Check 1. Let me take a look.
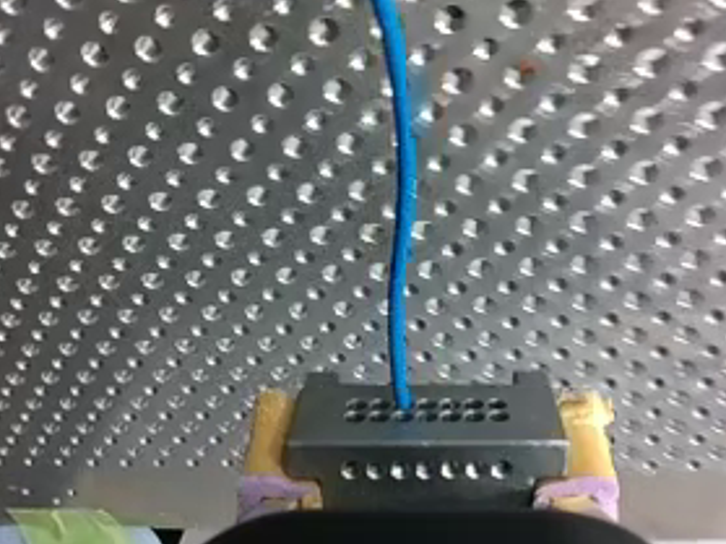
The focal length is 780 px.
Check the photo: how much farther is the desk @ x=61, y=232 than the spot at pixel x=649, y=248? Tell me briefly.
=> Depth difference is 1.9 inches.
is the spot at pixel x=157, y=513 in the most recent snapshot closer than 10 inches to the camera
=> no
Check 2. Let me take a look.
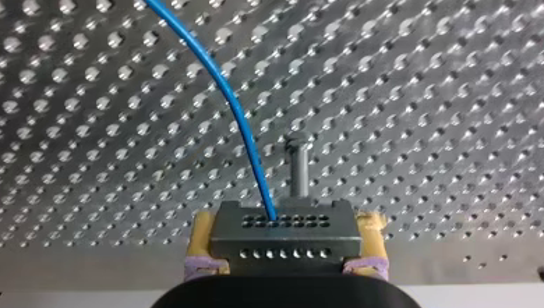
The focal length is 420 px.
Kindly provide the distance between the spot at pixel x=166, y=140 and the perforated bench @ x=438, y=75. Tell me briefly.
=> 6.9 inches
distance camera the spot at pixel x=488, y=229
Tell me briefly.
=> Somewhere near 12.7 inches.
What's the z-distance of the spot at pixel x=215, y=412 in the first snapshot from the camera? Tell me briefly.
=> Maybe 15.7 inches.
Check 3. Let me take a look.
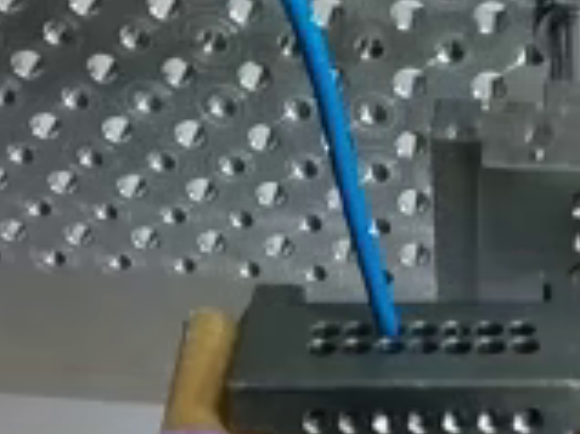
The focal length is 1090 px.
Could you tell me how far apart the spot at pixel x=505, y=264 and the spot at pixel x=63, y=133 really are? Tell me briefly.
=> Just about 7.2 inches.
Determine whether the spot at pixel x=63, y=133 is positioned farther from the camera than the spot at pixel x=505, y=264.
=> yes
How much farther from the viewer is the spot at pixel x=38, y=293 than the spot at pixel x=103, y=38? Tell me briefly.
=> The spot at pixel x=38, y=293 is 2.8 inches farther back.
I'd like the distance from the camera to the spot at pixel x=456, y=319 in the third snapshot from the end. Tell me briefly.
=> About 12.8 inches from the camera.
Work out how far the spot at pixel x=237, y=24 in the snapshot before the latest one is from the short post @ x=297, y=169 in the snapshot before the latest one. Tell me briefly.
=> They're about 3.6 inches apart.
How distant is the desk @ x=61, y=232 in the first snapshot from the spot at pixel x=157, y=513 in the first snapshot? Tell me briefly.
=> Just about 8.5 inches.
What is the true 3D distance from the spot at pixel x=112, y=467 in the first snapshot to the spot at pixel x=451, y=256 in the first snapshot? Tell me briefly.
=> The distance is about 10.0 inches.
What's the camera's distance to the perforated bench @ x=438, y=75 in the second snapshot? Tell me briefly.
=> 9.6 inches, roughly.
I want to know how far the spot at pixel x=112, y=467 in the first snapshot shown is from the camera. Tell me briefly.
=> Roughly 17.6 inches.
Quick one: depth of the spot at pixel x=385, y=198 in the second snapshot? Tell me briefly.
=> Looks like 12.0 inches.
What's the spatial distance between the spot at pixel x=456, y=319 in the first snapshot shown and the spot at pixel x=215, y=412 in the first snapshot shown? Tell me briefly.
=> About 5.7 inches.
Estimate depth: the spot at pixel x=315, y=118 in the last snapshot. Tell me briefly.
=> Approximately 11.3 inches.
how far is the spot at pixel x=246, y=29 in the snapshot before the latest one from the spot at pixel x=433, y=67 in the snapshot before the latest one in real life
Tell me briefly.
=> My estimate is 4.3 inches.
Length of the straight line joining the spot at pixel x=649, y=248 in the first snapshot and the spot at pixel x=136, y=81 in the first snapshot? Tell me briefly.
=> My estimate is 7.6 inches.
